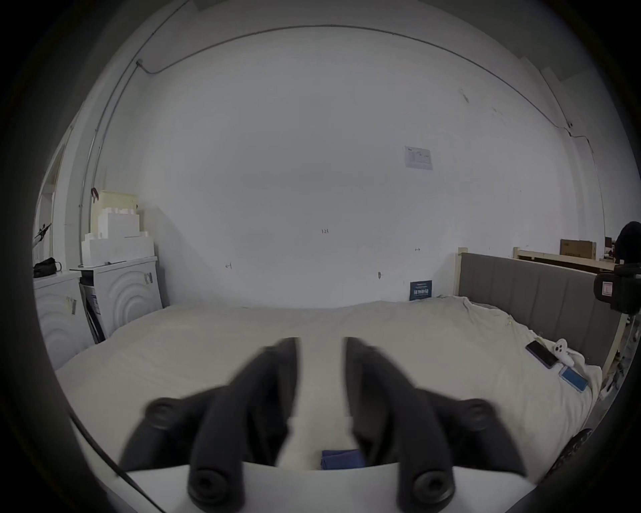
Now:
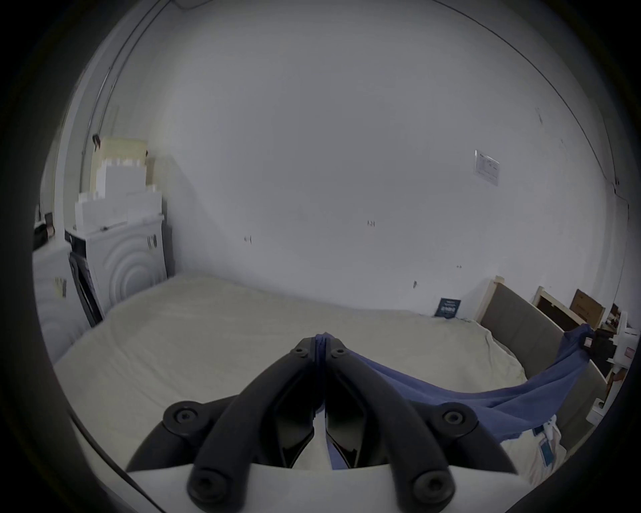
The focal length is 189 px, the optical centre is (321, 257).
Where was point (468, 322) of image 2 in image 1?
[444, 297]
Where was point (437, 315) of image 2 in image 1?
[411, 299]
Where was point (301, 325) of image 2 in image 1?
[280, 323]
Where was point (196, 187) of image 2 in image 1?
[181, 230]
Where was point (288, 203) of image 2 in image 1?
[256, 229]
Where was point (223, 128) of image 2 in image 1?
[198, 178]
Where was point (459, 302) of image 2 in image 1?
[430, 282]
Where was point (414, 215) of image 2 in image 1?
[361, 215]
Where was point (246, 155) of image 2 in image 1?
[218, 197]
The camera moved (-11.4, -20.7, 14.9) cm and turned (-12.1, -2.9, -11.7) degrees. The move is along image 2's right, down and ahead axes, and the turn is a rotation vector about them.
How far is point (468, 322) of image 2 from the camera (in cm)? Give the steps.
Match in image 1: (444, 297)
Lens distortion: too large to triangulate
Estimated depth ≈ 93.7 cm
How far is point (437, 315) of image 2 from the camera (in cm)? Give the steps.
Match in image 1: (411, 299)
Lens distortion: too large to triangulate
Estimated depth ≈ 103.8 cm
